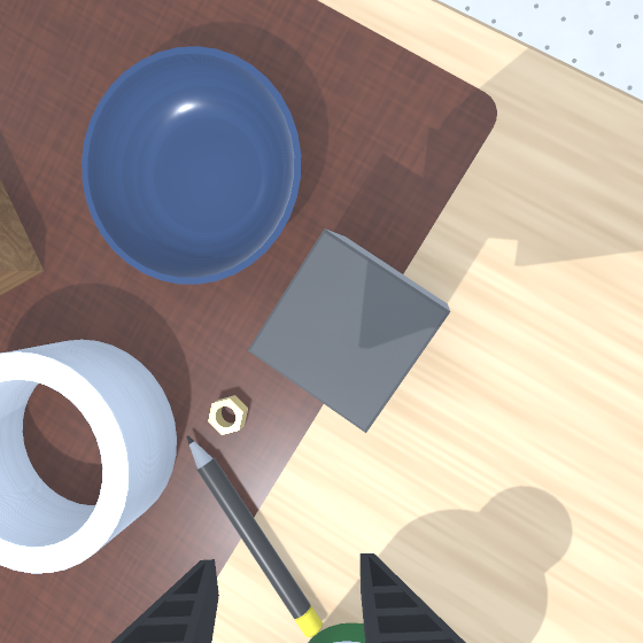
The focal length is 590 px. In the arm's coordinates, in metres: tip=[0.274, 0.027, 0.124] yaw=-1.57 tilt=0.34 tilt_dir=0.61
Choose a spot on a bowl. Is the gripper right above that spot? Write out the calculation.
Bowl: pixel (191, 165)
Spot straight below the gripper: (359, 429)
Gap right in the image ≈ -0.076 m
Gap up in the image ≈ 0.128 m
Image right, in the arm's axes = (cos(yaw), sin(yaw)) = (cos(-1.57), sin(-1.57)) = (0.001, -1.000)
Image up, in the arm's axes = (-sin(yaw), cos(yaw)) = (1.000, 0.001)
Move = gap right × image right + gap up × image up = -0.076 × (0.001, -1.000) + 0.128 × (1.000, 0.001) = (0.128, 0.076) m
Goal = tip + move = (0.274, 0.027) + (0.128, 0.076) = (0.402, 0.103) m
Length of the move = √(0.128² + 0.076²) = 0.149 m
Lined up (within 0.02 m)? 0.149 ≥ 0.02, so no
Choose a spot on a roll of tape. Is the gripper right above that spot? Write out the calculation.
Roll of tape: pixel (123, 439)
Spot straight below the gripper: (359, 429)
Gap right in the image ≈ -0.095 m
Gap up in the image ≈ 0.007 m
Image right, in the arm's axes = (cos(yaw), sin(yaw)) = (cos(-1.57), sin(-1.57)) = (0.001, -1.000)
Image up, in the arm's axes = (-sin(yaw), cos(yaw)) = (1.000, 0.001)
Move = gap right × image right + gap up × image up = -0.095 × (0.001, -1.000) + 0.007 × (1.000, 0.001) = (0.007, 0.095) m
Goal = tip + move = (0.274, 0.027) + (0.007, 0.095) = (0.281, 0.122) m
Length of the move = √(0.007² + 0.095²) = 0.095 m
Lined up (within 0.02 m)? 0.095 ≥ 0.02, so no
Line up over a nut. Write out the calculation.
Nut: pixel (218, 418)
Spot straight below the gripper: (359, 429)
Gap right in the image ≈ -0.069 m
Gap up in the image ≈ 0.006 m
Image right, in the arm's axes = (cos(yaw), sin(yaw)) = (cos(-1.57), sin(-1.57)) = (0.001, -1.000)
Image up, in the arm's axes = (-sin(yaw), cos(yaw)) = (1.000, 0.001)
Move = gap right × image right + gap up × image up = -0.069 × (0.001, -1.000) + 0.006 × (1.000, 0.001) = (0.006, 0.069) m
Goal = tip + move = (0.274, 0.027) + (0.006, 0.069) = (0.280, 0.096) m
Length of the move = √(0.006² + 0.069²) = 0.069 m
Already lined up (within 0.02 m)? 0.069 ≥ 0.02, so no
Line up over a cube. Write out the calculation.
Cube: pixel (349, 328)
Spot straight below the gripper: (359, 429)
Gap right in the image ≈ 0.005 m
Gap up in the image ≈ 0.054 m
Image right, in the arm's axes = (cos(yaw), sin(yaw)) = (cos(-1.57), sin(-1.57)) = (0.001, -1.000)
Image up, in the arm's axes = (-sin(yaw), cos(yaw)) = (1.000, 0.001)
Move = gap right × image right + gap up × image up = 0.005 × (0.001, -1.000) + 0.054 × (1.000, 0.001) = (0.054, -0.005) m
Goal = tip + move = (0.274, 0.027) + (0.054, -0.005) = (0.328, 0.022) m
Length of the move = √(0.054² + (-0.005)²) = 0.054 m
Already lined up (within 0.02 m)? 0.054 ≥ 0.02, so no
